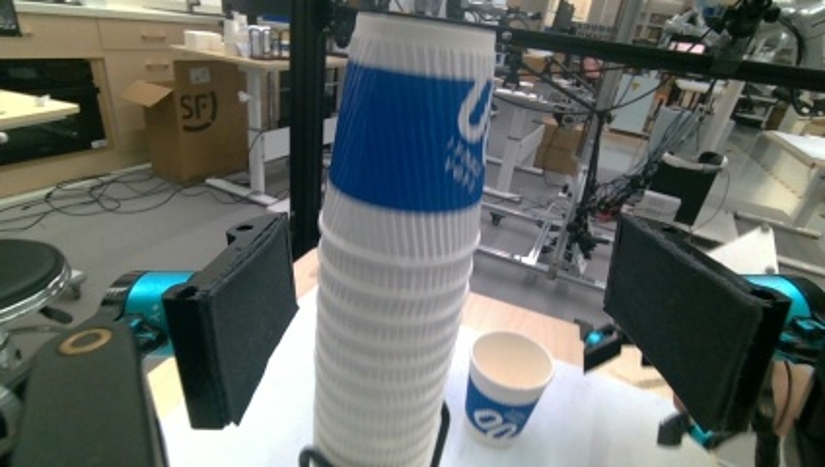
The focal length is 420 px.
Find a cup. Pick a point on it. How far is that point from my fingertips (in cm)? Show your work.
Where the fingertips would meet: at (451, 256), depth ≈ 11.2 cm
Cup: at (510, 362), depth ≈ 39.8 cm
Forward = object depth − fingertip depth = 39.8 − 11.2 = 28.6 cm
Right of the fingertips ≈ 8.3 cm
Down from the fingertips ≈ 11.8 cm
Distance = √(forward² + right² + down²) = √(28.6² + 8.3² + 11.8²) = 32.0 cm
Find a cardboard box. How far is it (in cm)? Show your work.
Position in the image: (193, 109)
Edge pixels: (175, 65), (207, 175)
Apparent size = √((207 − 175)² + (175 − 65)²) = 115 px
Physical size ≈ 59.0 cm
Distance = focal length × physical size ÷ apparent size = 420 × 59.0 ÷ 115 = 215.5 cm
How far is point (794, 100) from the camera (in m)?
2.190
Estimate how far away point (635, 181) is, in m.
2.761
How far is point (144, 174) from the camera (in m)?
2.375
